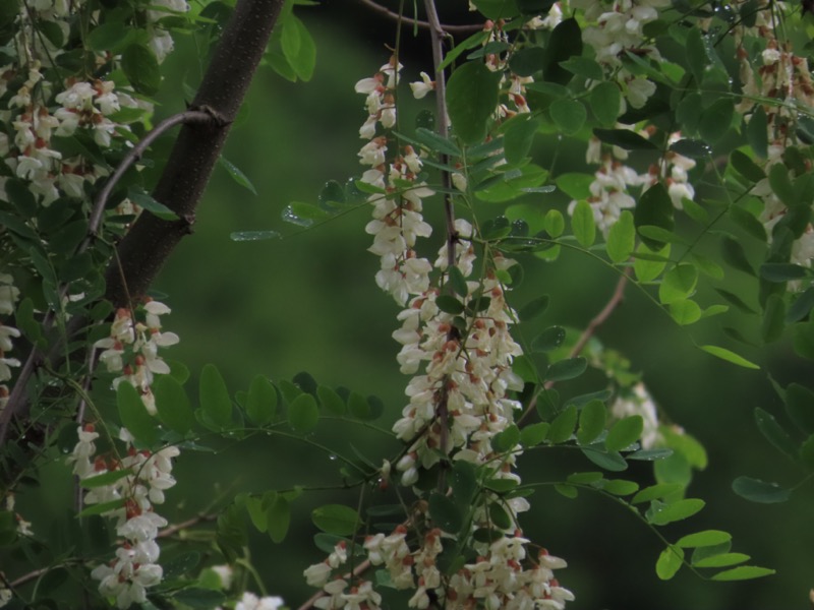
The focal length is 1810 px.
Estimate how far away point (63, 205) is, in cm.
102.1
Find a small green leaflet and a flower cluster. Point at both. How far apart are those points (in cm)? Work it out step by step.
Small green leaflet: at (730, 356), depth ≈ 101.9 cm
Flower cluster: at (394, 192), depth ≈ 98.3 cm
Gap in the image plane ≈ 20.9 cm
Depth gap = 101.9 − 98.3 = 3.6 cm
Straight-line distance = √(gap in the image plane² + depth gap²) = √(20.9² + 3.6²) = 21.2 cm
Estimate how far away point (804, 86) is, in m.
0.946
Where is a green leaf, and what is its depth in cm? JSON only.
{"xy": [472, 101], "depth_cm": 95.1}
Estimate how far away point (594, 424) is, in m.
0.973
